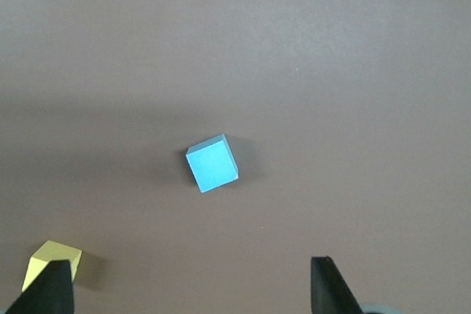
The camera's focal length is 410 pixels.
Question: Judging by the image, how wide do you think the light blue block at (211, 160) is? Reply in plain English.
Answer: About 62 millimeters across.

Question: I want to know how far the light blue block at (211, 160) is from the camera. Reply in plain English.
Answer: Depth: 586 millimeters.

